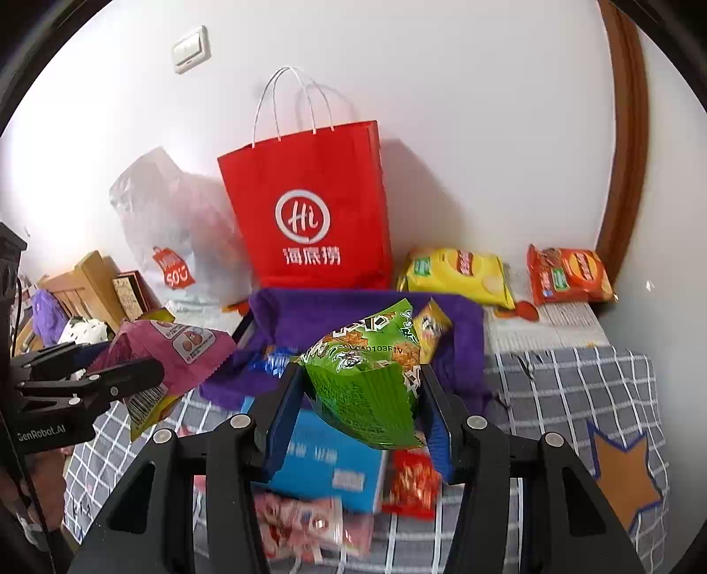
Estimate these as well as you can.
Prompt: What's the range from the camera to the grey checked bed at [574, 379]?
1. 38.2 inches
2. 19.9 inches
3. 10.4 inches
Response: 3

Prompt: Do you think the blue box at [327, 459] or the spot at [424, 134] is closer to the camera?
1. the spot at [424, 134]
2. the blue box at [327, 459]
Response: 2

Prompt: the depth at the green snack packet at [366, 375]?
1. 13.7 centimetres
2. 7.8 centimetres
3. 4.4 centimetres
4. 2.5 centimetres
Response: 2

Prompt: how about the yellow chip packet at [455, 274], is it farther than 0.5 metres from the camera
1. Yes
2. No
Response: 2

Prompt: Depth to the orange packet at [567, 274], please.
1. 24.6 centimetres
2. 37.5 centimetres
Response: 2

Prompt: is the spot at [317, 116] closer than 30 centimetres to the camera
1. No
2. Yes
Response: 1

